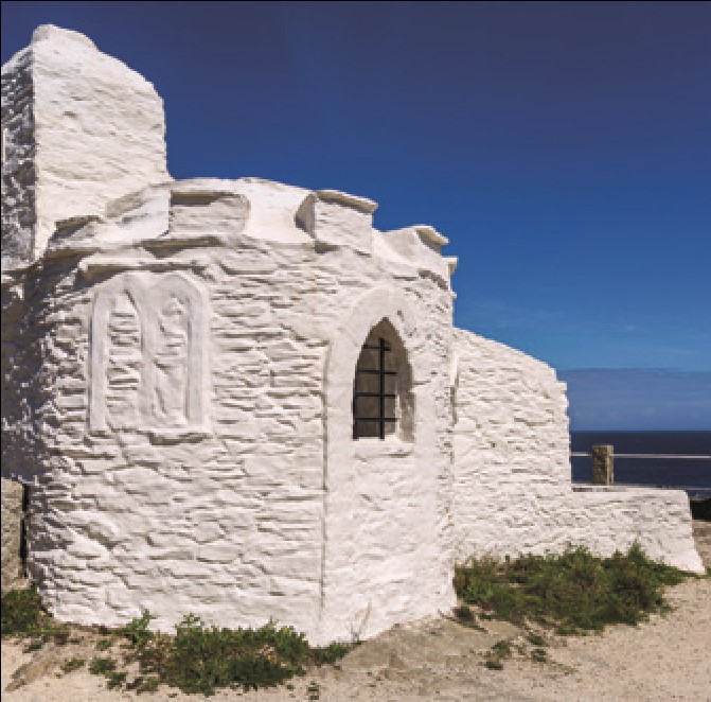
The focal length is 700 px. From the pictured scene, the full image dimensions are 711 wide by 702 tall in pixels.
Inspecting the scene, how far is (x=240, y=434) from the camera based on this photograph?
7.34 metres

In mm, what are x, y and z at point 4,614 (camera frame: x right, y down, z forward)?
(-3702, 2780, 7340)

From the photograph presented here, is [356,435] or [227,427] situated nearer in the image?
[227,427]

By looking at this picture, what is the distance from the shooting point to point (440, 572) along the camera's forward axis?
8680 millimetres

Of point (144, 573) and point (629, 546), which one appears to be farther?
point (629, 546)

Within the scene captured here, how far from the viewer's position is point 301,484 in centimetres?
739

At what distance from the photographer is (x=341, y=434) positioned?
7637 mm

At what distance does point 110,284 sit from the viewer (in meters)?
7.67

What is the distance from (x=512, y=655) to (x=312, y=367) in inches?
156

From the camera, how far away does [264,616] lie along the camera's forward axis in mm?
7211

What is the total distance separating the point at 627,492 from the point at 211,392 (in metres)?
8.14

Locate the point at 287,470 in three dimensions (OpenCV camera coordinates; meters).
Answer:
(-0.72, 1.27, 7.39)

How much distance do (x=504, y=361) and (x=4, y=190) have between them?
807 centimetres

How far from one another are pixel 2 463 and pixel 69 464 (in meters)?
2.02

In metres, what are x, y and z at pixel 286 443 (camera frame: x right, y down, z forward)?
(-0.73, 0.99, 7.41)

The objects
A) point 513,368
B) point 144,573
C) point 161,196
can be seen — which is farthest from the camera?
point 513,368

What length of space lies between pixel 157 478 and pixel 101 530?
2.69ft

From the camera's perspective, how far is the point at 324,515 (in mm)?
7398

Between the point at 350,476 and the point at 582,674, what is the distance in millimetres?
3282

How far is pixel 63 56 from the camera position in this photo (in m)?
9.80

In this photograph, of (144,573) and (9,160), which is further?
(9,160)

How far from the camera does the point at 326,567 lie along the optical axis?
7352 mm

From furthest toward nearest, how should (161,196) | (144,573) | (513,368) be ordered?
(513,368) → (161,196) → (144,573)
